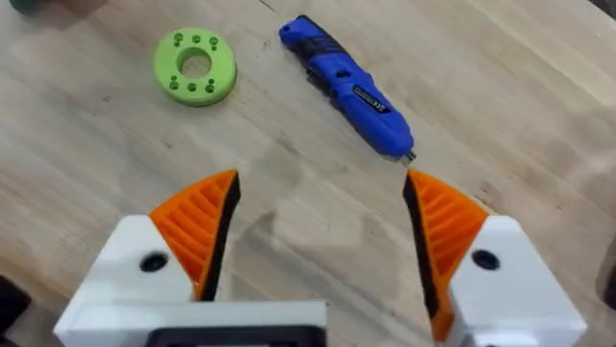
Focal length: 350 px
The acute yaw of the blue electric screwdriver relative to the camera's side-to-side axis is 51 degrees.
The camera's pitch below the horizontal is 79 degrees.
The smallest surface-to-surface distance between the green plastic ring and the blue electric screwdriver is 2.3in.
